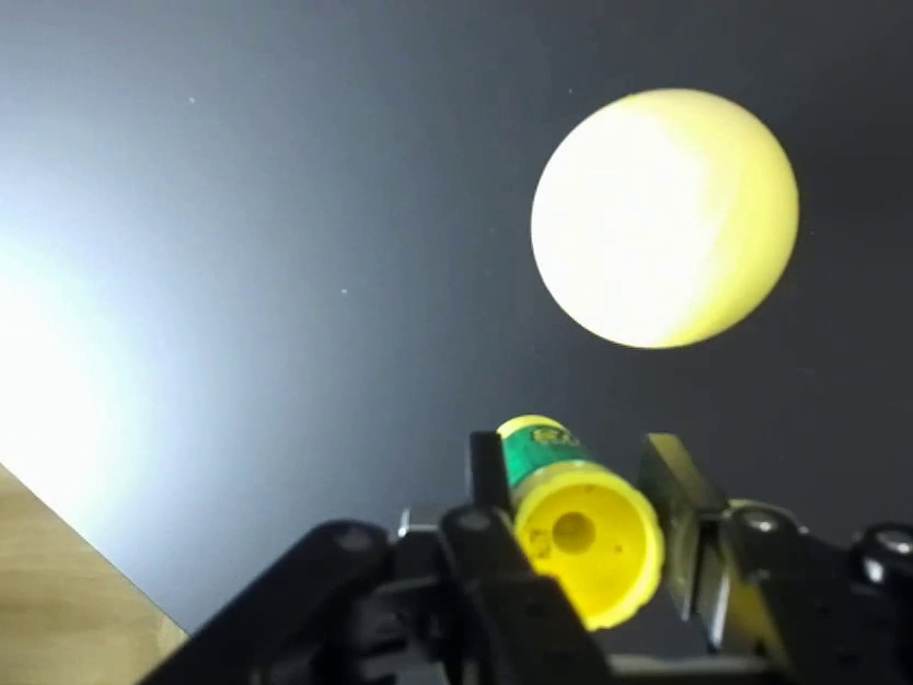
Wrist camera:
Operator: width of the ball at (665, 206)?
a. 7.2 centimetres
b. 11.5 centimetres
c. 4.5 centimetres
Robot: a
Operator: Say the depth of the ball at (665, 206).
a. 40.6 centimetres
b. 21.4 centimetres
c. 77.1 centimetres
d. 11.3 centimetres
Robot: b
